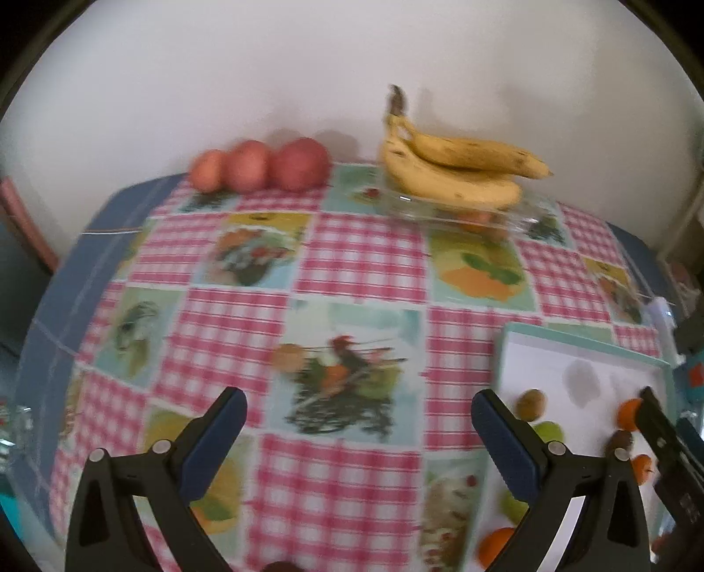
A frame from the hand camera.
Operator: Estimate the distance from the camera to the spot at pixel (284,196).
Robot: 33.9 cm
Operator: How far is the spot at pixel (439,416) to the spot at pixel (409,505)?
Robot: 7.5 cm
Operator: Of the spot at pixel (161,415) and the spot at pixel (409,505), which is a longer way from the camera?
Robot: the spot at pixel (161,415)
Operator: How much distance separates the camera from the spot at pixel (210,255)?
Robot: 27.8 cm
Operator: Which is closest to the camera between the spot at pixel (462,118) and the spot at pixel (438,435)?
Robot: the spot at pixel (438,435)
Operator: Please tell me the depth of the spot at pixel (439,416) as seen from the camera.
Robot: 19.4 cm
